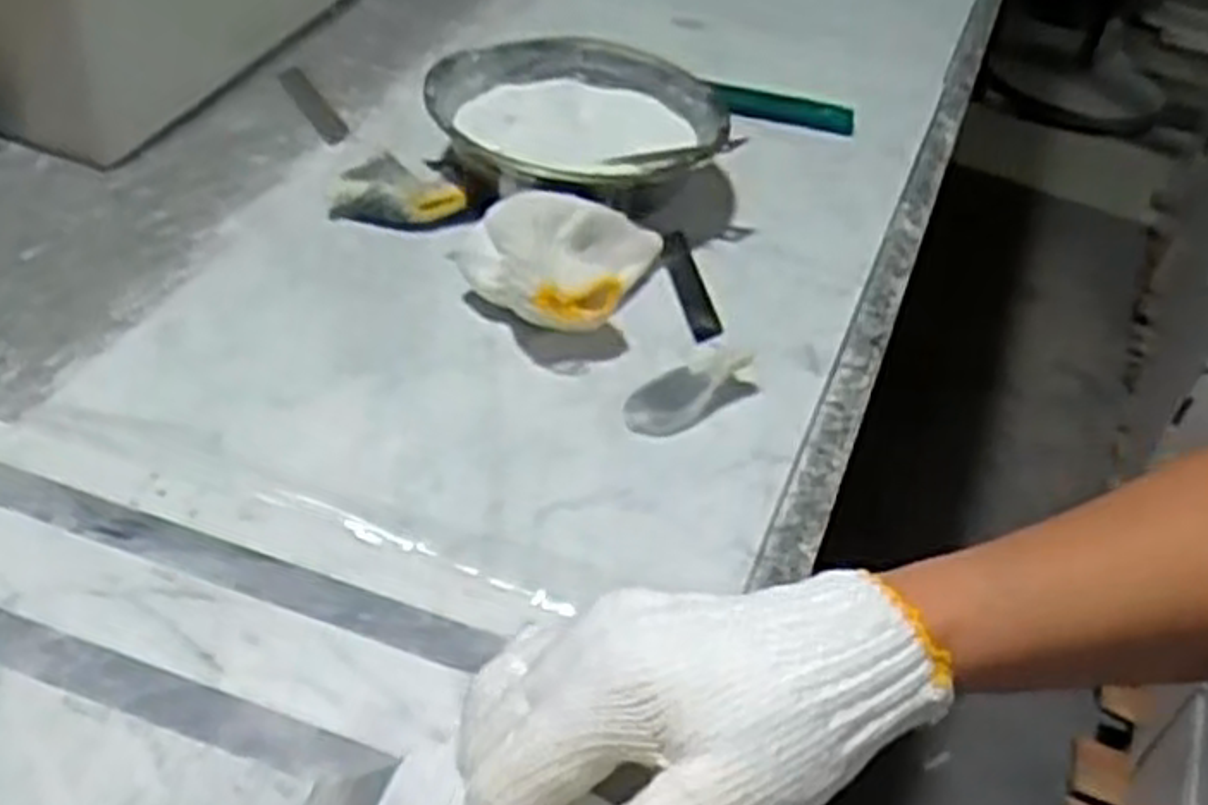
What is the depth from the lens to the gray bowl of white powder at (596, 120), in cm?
68.1
